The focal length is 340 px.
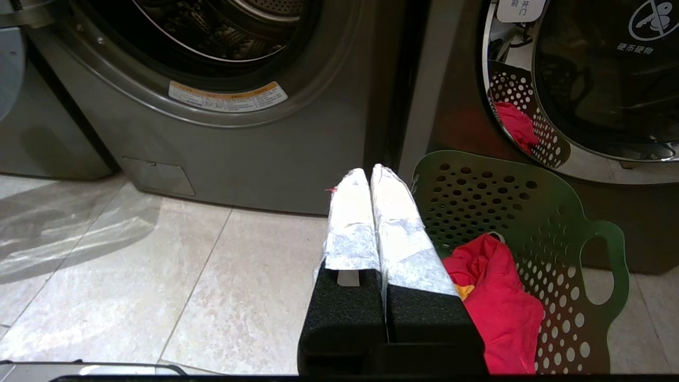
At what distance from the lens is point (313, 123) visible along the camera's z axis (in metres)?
0.689

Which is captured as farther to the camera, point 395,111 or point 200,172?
point 200,172

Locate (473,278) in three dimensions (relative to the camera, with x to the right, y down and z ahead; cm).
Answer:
(27.1, 17.5, 68.1)

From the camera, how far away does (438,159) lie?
2.159 ft

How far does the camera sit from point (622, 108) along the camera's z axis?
20.65 inches

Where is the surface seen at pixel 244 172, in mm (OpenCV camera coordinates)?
(-227, -45, 829)

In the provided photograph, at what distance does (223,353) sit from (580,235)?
70.9cm

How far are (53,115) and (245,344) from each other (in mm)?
711

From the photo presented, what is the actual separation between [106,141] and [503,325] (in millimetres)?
948

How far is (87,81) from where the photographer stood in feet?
2.274

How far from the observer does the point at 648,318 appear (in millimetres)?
769

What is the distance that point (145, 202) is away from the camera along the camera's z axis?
0.967 metres

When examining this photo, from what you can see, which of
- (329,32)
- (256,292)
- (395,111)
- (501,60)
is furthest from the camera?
(256,292)

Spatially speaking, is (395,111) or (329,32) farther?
(395,111)

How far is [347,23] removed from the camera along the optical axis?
0.560 metres

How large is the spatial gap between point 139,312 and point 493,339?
0.736 metres

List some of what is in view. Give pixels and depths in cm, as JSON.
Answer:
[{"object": "laundry basket", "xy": [556, 212], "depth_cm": 62.5}]

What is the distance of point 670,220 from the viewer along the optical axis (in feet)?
2.217
